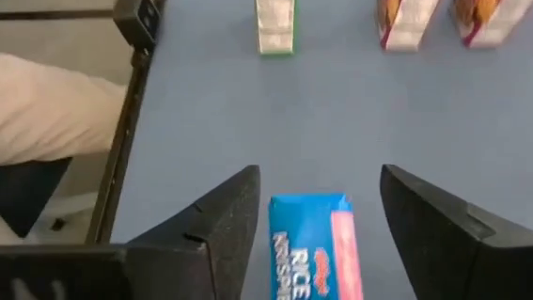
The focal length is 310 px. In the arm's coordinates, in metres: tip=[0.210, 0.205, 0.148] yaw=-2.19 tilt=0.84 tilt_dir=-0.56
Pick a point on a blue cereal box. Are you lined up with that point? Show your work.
Blue cereal box: at (316, 275)
Going straight down, the gripper lands at: (325, 208)
Gap right in the image ≈ -0.004 m
Gap up in the image ≈ -0.027 m
Image right, in the arm's axes = (cos(yaw), sin(yaw)) = (cos(-2.19), sin(-2.19)) = (-0.580, -0.814)
Image up, in the arm's axes = (-sin(yaw), cos(yaw)) = (0.814, -0.580)
Move = gap right · image right + gap up · image up = -0.004 · (-0.580, -0.814) + (-0.027) · (0.814, -0.580) = (-0.020, 0.019) m
New position = tip + move = (0.210, 0.205) + (-0.020, 0.019) = (0.190, 0.224) m
Distance to move = √((-0.020)² + 0.019²) = 0.028 m
Lined up (within 0.02 m)? 0.028 ≥ 0.02, so no
